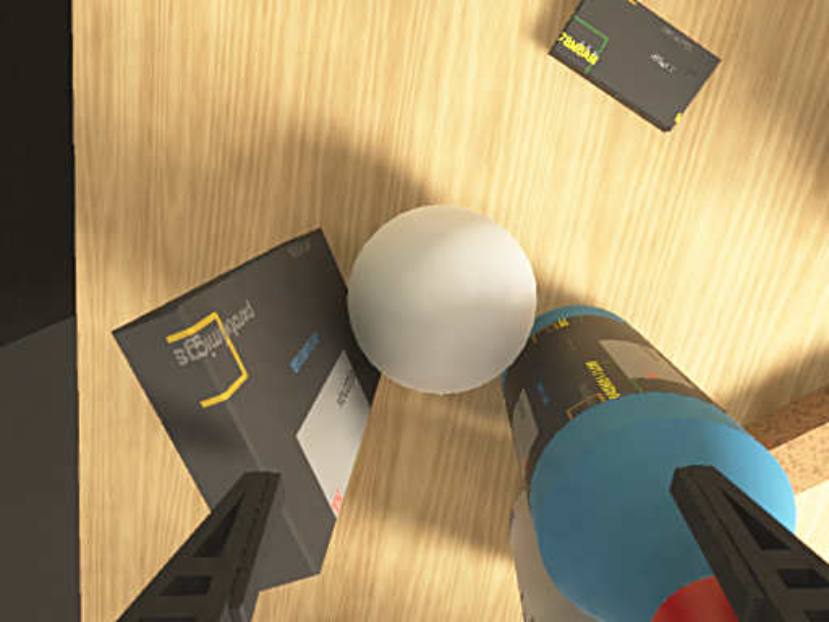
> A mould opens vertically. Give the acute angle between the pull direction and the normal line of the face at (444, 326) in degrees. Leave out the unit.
4
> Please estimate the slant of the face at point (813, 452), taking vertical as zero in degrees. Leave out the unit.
90
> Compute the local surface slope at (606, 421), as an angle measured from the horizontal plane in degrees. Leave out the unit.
90
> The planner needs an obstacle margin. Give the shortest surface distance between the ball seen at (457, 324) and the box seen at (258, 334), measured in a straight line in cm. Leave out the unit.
0.5
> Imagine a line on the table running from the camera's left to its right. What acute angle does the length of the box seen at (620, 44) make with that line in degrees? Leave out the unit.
32
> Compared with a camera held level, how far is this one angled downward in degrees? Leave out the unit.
74
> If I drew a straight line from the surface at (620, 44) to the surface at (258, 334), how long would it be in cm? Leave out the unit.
16.0
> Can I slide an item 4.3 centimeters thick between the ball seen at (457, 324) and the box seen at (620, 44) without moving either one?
Yep.
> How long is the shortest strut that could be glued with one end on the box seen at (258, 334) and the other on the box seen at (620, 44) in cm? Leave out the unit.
10.9
